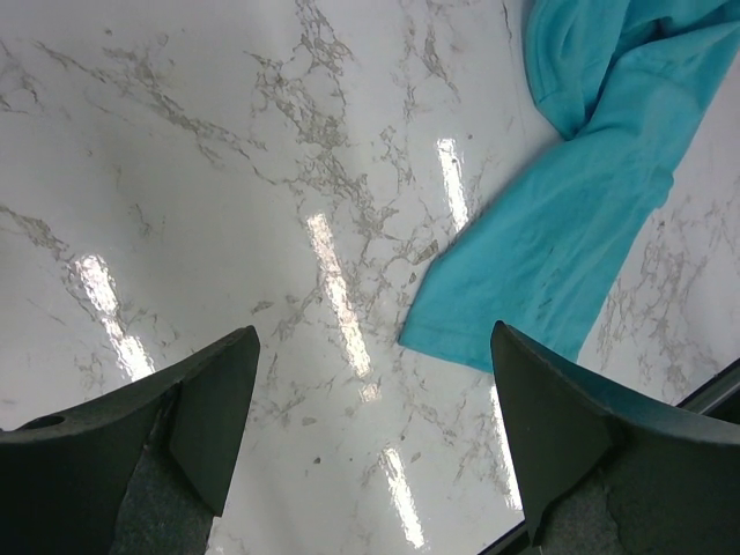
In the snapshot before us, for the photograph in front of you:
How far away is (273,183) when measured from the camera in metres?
0.281

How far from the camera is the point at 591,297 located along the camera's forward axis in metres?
0.425

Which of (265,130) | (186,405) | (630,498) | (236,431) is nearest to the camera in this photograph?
(630,498)

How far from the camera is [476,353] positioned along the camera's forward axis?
37.3 cm

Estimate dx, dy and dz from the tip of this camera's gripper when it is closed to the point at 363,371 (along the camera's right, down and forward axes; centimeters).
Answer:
(-0.8, 5.0, 18.5)

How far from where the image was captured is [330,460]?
335 mm

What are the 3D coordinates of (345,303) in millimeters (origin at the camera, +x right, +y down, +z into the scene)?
(-22, 17, 317)

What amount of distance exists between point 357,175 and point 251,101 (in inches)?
3.17

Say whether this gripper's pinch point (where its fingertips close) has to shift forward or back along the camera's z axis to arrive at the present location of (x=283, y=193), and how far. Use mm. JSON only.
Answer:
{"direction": "forward", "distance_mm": 136}

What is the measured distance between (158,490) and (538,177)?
0.348m

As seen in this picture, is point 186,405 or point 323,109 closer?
point 186,405

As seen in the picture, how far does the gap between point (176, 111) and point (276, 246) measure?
0.313 ft

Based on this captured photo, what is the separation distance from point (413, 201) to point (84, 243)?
206 millimetres

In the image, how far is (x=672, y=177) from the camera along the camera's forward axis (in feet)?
1.382

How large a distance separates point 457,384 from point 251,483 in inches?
6.89

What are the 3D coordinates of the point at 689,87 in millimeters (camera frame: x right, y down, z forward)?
(270, -165, 386)

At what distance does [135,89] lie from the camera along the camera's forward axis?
24.0cm

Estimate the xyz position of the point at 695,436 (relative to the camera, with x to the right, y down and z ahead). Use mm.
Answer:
(43, 21, 61)

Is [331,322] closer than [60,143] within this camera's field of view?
No

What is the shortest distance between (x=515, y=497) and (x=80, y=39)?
1.587 ft

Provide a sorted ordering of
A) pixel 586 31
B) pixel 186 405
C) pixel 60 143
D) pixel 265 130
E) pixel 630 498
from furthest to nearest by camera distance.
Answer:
pixel 586 31
pixel 265 130
pixel 60 143
pixel 186 405
pixel 630 498

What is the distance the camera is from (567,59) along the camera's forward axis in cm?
34.0

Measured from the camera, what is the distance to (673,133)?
386 millimetres

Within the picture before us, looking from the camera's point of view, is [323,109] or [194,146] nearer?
[194,146]

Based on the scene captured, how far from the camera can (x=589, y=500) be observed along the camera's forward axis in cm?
8.2

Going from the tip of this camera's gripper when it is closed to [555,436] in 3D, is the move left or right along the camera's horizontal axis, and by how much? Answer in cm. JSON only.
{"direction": "right", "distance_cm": 4.0}

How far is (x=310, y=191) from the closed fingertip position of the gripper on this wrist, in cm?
16.7
